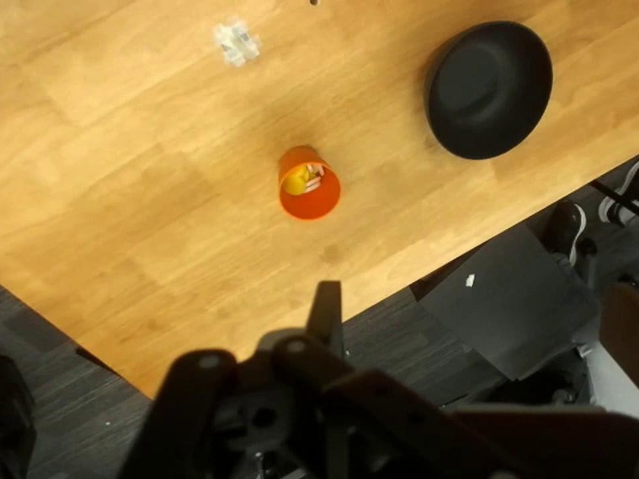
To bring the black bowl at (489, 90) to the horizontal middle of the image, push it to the left.
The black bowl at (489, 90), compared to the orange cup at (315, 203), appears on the right side in the image.
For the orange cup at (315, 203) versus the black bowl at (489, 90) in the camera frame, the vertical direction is down.
